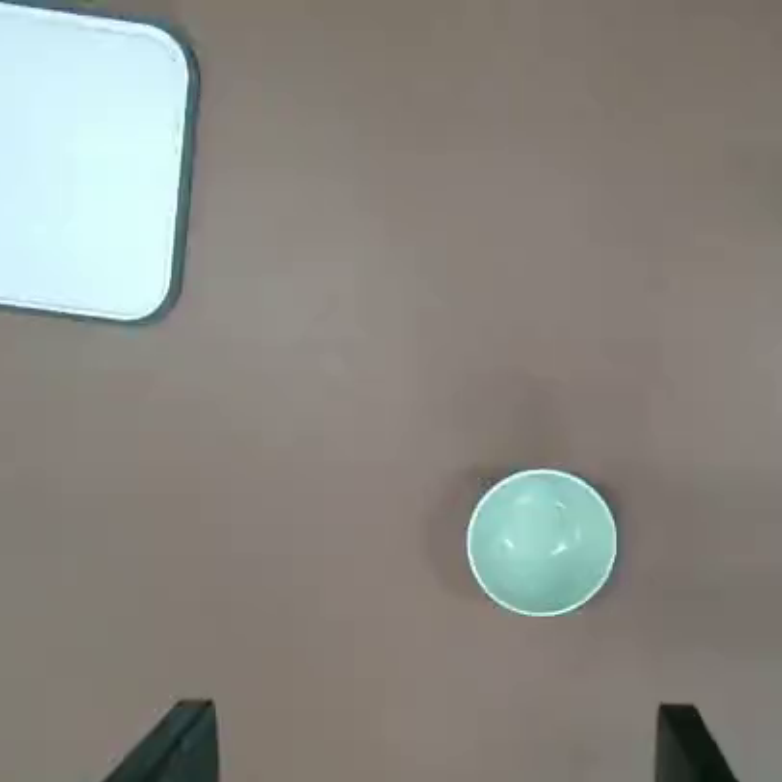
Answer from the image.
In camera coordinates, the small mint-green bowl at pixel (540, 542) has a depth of 64.4 centimeters.
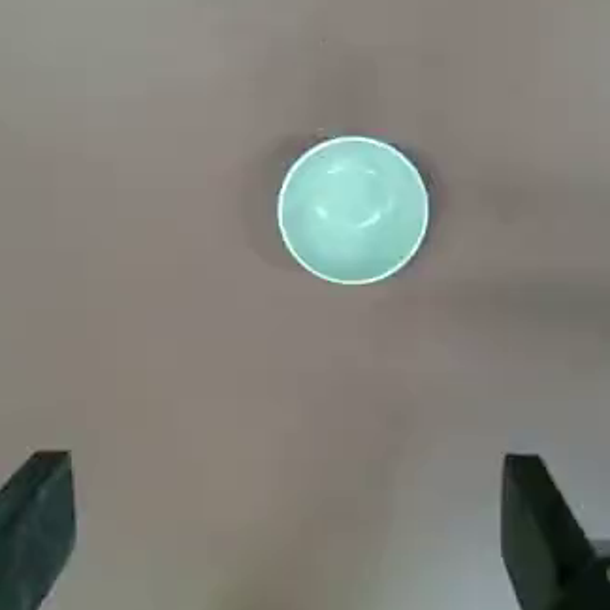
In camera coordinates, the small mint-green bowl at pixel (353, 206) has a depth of 62.7 centimeters.
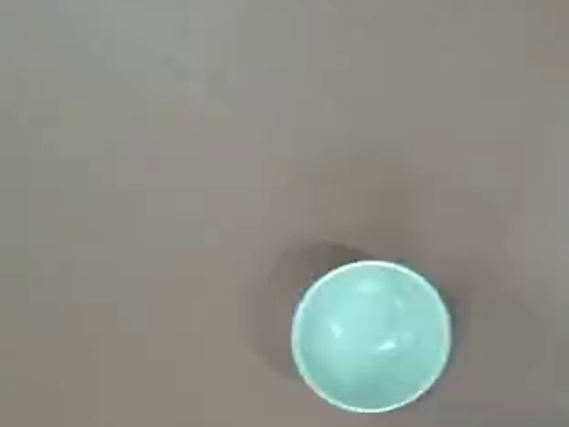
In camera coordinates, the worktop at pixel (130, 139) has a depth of 55.5 centimeters.
